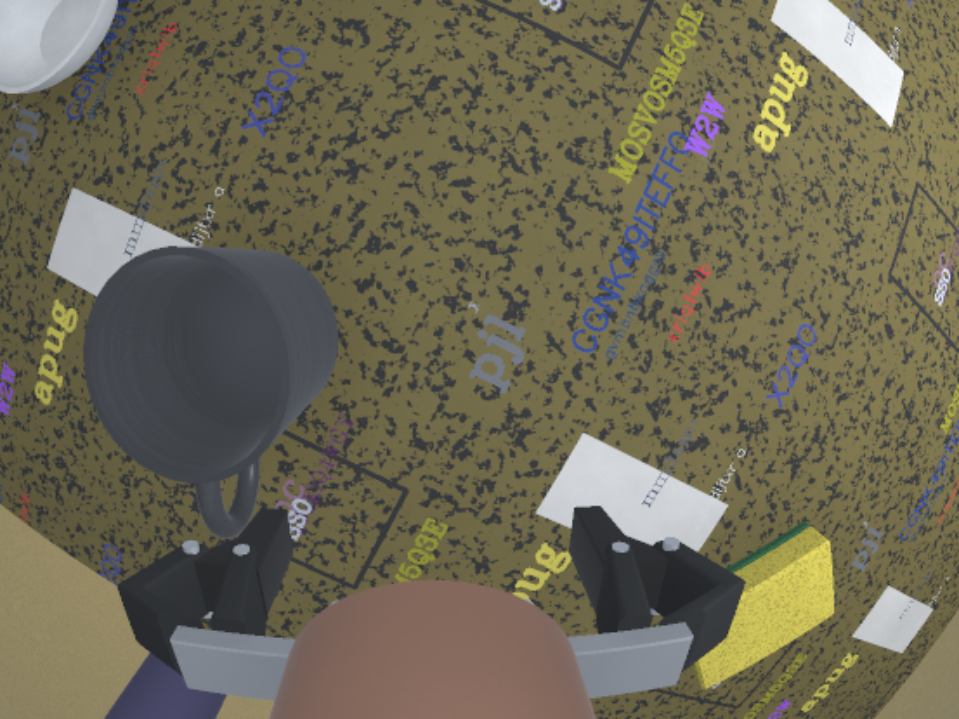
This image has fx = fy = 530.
Question: For the fingers to point straight at the sponge, how much horizontal and vertical travel is needed? Report lengths in m. Roughly is fine. Use a full sentence.
Answer: To face the sponge head-on, the hand should translate 0.19 m right and 0.09 m down.

Question: Determine whether the mug is within 0.3 m of the end-effector fingertips. Answer yes or no.
Answer: yes

Question: For the fingertips to meet the bowl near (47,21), what sideways, vertical and forward/back shift is required? Report lengths in m. Roughly is fine. Use a full sentence.
Answer: The hand-frame displacement from the fingertips to the bowl is 0.22 m left, 0.23 m up and 0.10 m forward.

Question: how far is point (557,612) away from the gripper tips
Report lengths in m. Roughly is fine. Use a full sentence.
Answer: The gap between the jaw tips and point (557,612) is about 0.15 m.

